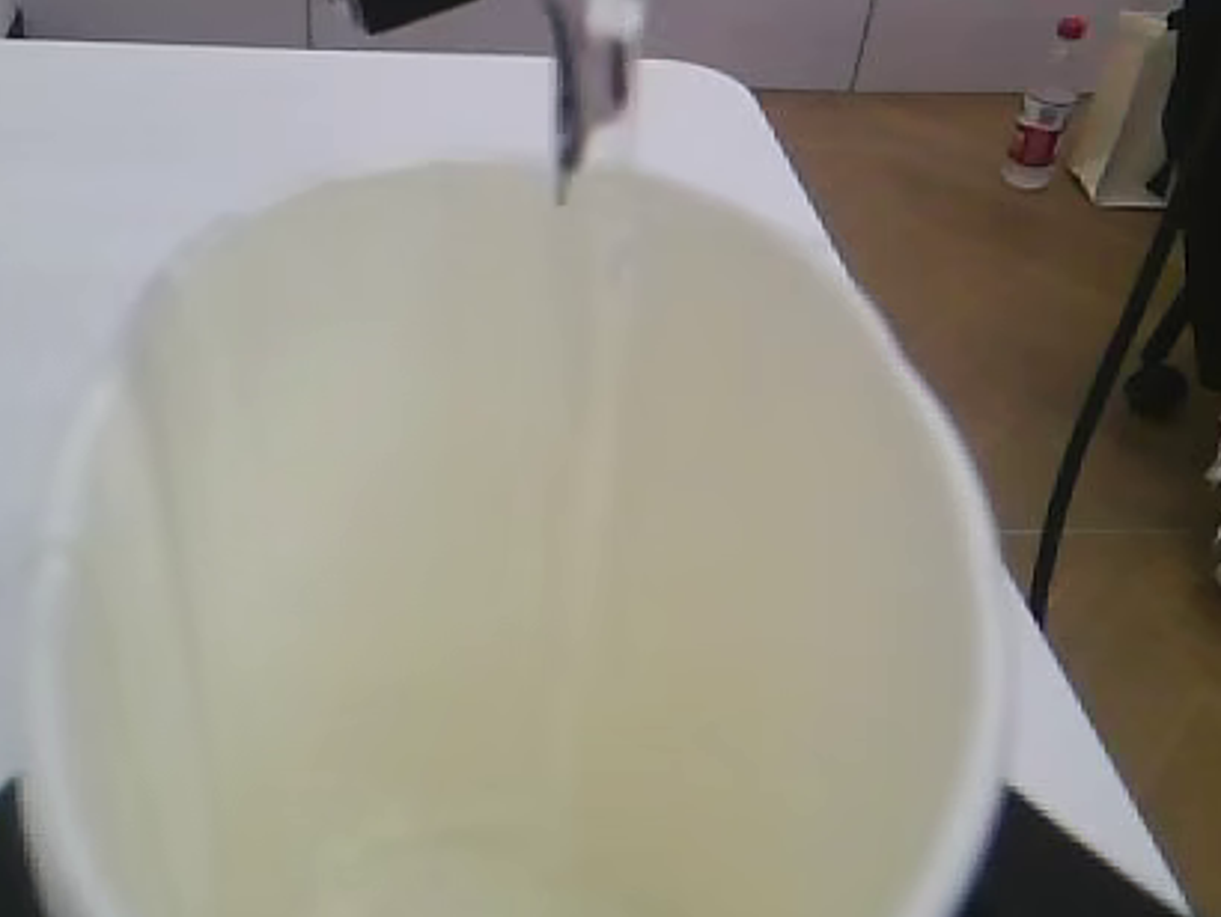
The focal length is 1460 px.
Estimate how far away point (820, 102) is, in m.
2.298
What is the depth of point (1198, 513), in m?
1.521
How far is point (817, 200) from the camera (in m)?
2.032
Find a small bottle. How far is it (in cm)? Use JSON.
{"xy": [1049, 102], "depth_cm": 216.5}
